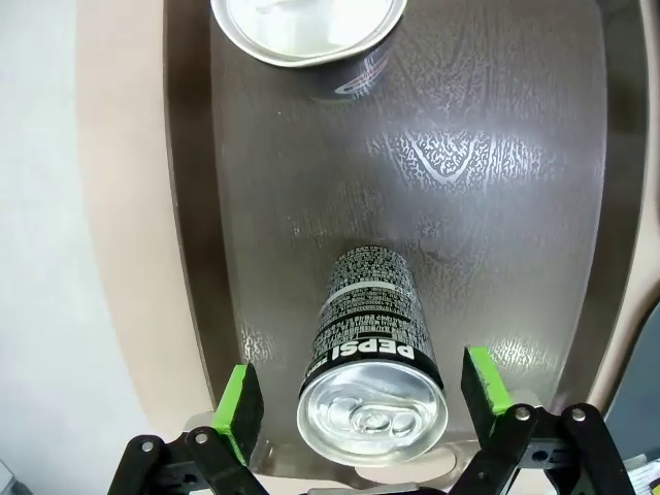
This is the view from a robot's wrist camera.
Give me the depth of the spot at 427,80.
Roughly 18.5 cm.
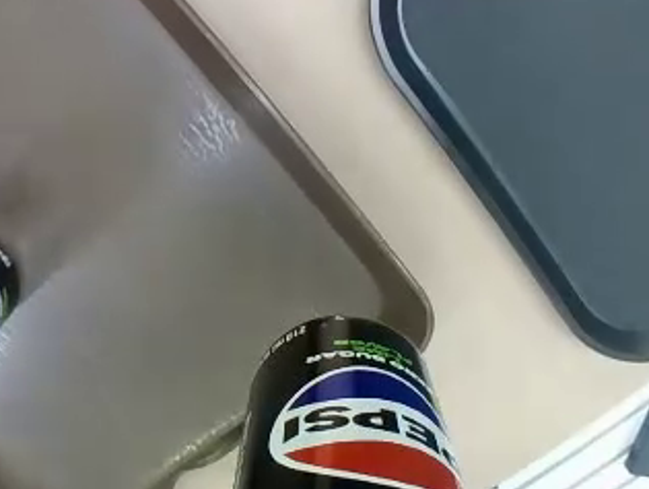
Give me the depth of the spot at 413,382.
Roughly 16.3 cm.
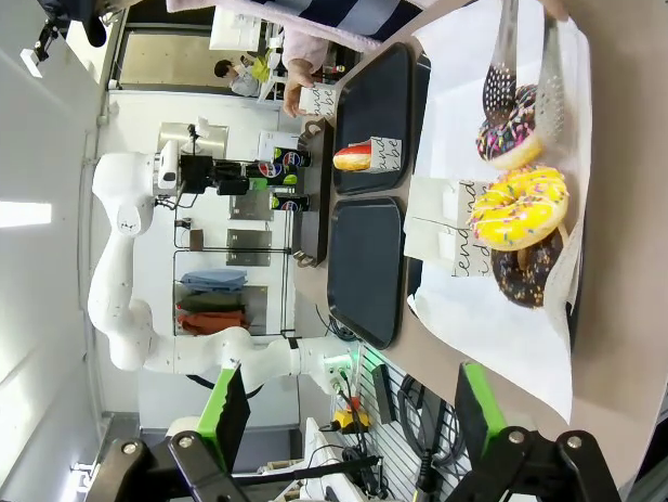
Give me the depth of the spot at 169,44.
Roughly 408.5 cm.
